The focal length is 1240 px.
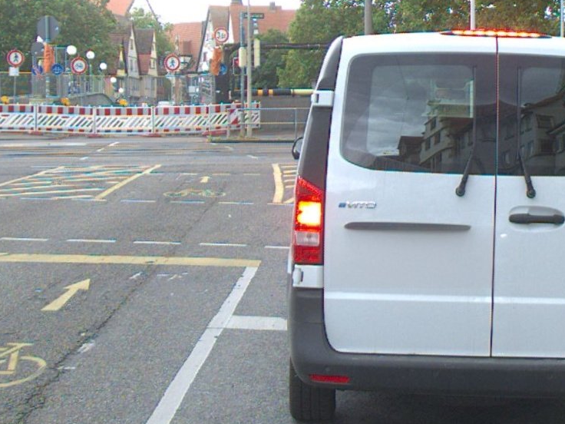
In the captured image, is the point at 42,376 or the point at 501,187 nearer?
the point at 501,187

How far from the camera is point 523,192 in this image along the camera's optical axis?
17.6 feet

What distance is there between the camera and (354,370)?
538cm

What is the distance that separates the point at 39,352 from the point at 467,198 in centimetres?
360

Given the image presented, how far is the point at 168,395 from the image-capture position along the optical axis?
6.93 m

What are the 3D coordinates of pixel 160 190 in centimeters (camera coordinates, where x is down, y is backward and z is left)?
(-35, -2032, 193)

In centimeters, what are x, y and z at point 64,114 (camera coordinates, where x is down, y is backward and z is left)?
(-348, -4683, 799)

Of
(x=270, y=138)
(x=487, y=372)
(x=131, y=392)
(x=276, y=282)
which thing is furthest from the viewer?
(x=270, y=138)

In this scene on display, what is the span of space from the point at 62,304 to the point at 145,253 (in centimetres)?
290

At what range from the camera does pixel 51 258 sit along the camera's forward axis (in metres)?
12.3

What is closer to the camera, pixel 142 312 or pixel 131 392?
pixel 131 392

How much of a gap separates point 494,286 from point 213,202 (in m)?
13.0

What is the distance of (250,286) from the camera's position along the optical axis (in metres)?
10.7

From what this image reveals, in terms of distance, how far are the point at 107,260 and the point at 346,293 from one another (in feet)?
22.7

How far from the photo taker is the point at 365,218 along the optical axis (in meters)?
5.42

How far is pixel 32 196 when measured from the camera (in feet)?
61.7

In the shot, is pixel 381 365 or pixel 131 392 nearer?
pixel 381 365

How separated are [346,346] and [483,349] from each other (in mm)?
605

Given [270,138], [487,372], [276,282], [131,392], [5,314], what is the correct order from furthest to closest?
[270,138] → [276,282] → [5,314] → [131,392] → [487,372]

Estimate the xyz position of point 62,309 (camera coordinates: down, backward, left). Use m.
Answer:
(0.69, -9.65, 1.64)

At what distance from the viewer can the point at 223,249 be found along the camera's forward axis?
42.7ft

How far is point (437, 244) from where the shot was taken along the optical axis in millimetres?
5401

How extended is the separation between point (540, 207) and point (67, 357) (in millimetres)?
3630
